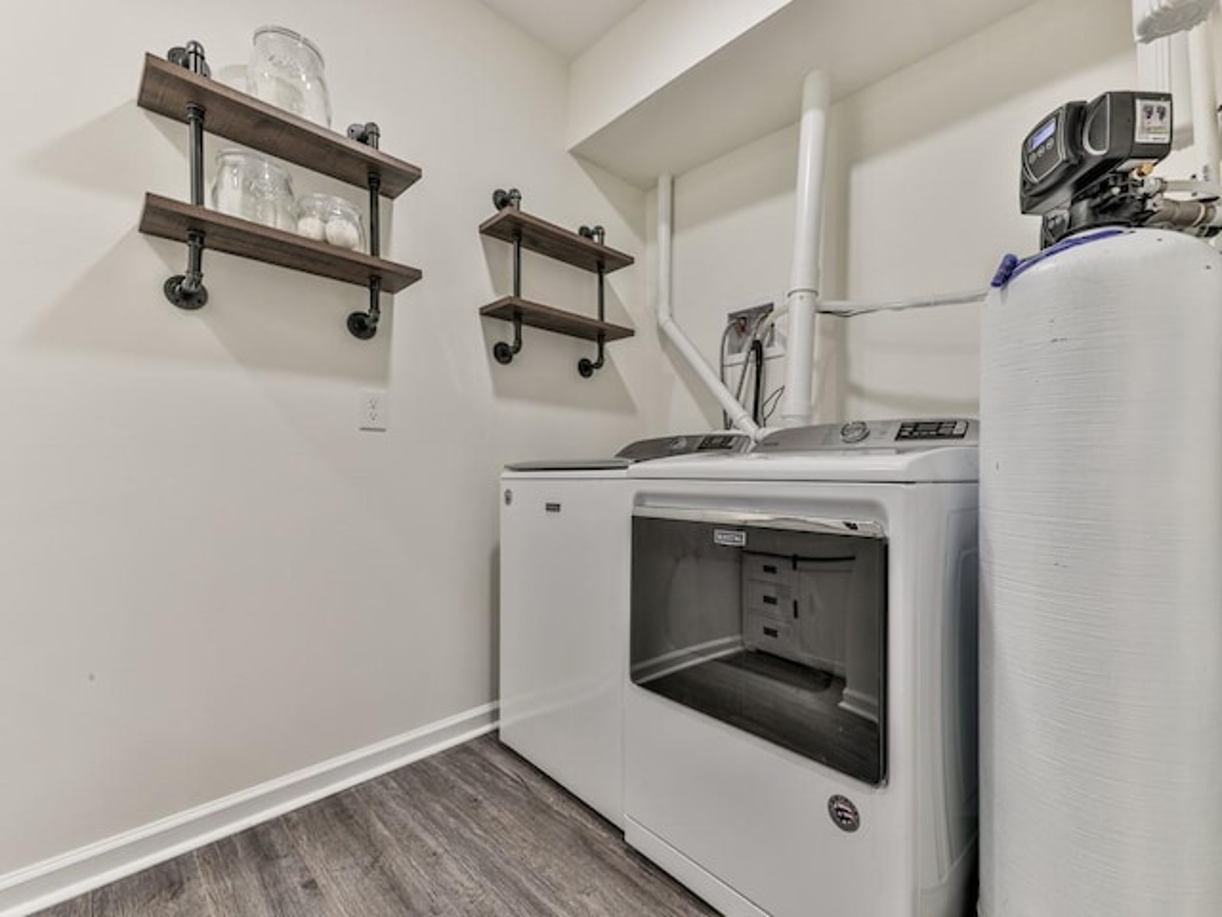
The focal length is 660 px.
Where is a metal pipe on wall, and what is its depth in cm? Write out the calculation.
Position in the image: (804, 255)
Edge pixels: (797, 423), (816, 71)
Span in the image = √((816 - 797)² + (423 - 71)²) = 353 px
True span ≈ 99.1 cm
Distance from the camera = focal length × true span / span in the image = 660 × 99.1 / 353 = 185.3 cm
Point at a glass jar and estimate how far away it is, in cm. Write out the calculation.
Position in the image: (289, 73)
Edge pixels: (258, 29), (327, 127)
Span in the image = √((327 - 258)² + (127 - 29)²) = 120 px
True span ≈ 28.3 cm
Distance from the camera = focal length × true span / span in the image = 660 × 28.3 / 120 = 155.7 cm
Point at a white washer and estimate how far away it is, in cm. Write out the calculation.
Position in the image: (573, 610)
Edge pixels: (554, 778), (589, 461)
Span in the image = √((589 - 554)² + (778 - 461)²) = 319 px
True span ≈ 80.9 cm
Distance from the camera = focal length × true span / span in the image = 660 × 80.9 / 319 = 167.4 cm
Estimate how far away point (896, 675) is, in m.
1.054
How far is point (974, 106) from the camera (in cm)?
177.7
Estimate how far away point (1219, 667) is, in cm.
94.5
